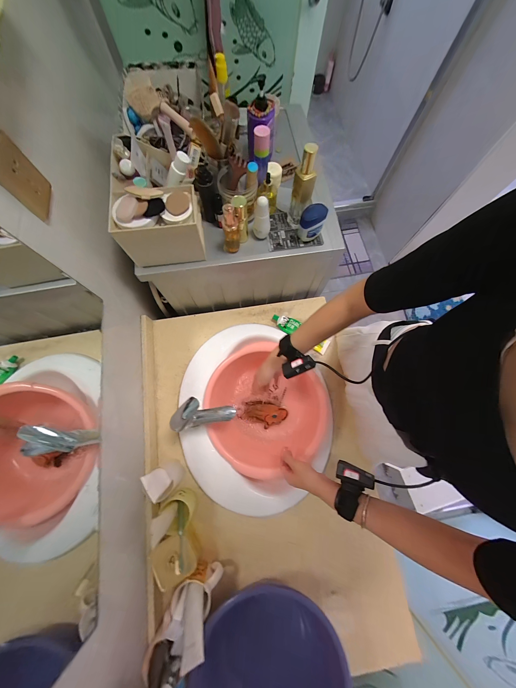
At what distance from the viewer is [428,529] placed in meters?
0.352

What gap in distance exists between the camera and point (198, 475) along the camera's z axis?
0.647 meters

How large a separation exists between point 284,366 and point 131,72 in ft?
3.358

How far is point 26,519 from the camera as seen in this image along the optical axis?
580 mm

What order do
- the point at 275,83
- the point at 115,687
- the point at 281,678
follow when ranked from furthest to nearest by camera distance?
the point at 275,83
the point at 281,678
the point at 115,687

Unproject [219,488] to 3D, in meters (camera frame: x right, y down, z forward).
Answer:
(-0.108, 0.406, 0.639)

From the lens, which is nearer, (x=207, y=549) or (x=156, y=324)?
(x=207, y=549)

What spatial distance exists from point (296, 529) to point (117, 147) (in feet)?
3.565

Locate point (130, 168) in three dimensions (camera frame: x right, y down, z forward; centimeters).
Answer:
(-30.1, -41.6, 53.7)

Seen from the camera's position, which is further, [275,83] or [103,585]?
[275,83]

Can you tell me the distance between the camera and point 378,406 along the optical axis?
463 mm

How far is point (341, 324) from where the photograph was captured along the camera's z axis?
0.424 metres

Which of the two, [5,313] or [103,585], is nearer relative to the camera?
[103,585]

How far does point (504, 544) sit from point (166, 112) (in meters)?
1.067

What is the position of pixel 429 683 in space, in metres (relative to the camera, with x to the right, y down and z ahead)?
(0.417, 0.825, 0.552)

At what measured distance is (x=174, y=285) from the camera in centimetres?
65.2

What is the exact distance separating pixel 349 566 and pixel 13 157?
1.142 metres

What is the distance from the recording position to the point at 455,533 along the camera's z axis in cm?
33.9

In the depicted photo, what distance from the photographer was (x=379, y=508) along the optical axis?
396 millimetres

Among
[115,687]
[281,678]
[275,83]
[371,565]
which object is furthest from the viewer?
[275,83]

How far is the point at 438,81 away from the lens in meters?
0.969

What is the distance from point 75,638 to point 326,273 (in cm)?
105.4

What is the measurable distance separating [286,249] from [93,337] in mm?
676
